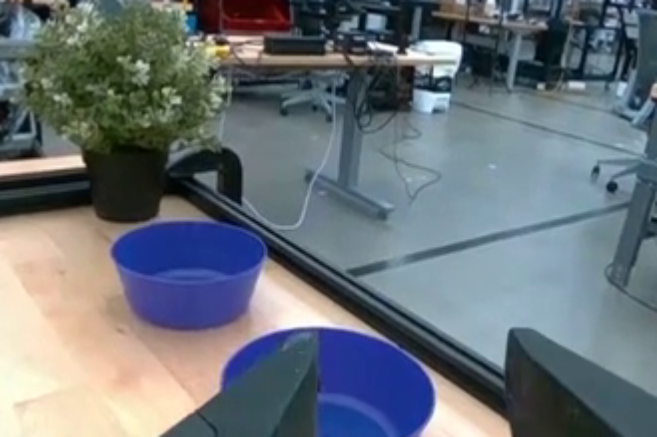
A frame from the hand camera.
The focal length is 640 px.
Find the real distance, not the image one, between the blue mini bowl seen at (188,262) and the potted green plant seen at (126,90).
16.4 cm
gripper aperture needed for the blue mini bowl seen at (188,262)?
10.1 cm
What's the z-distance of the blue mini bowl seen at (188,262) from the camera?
56.0 cm
